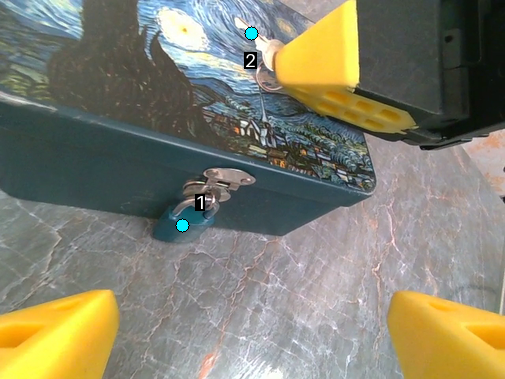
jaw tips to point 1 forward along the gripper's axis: 5.9 cm.
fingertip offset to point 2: Left by 0.2 cm, then up by 7.5 cm, then forward by 11.1 cm.
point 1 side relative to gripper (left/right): Left.
